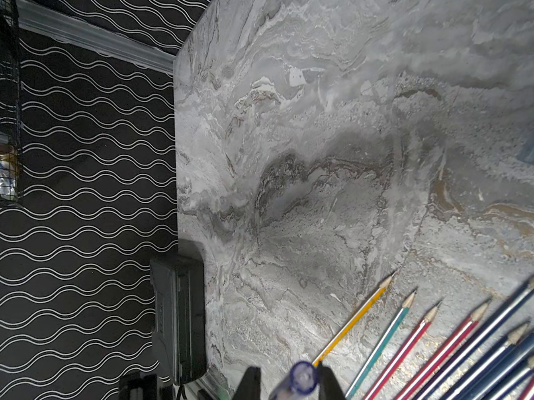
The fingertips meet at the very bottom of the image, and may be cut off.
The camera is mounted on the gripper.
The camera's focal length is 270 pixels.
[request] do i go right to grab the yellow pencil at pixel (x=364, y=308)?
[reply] Yes.
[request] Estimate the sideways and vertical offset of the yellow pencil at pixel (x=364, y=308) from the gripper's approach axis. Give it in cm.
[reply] 6.7 right; 8.7 down
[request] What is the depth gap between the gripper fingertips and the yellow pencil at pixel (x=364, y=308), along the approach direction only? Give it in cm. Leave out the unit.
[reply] 13.5
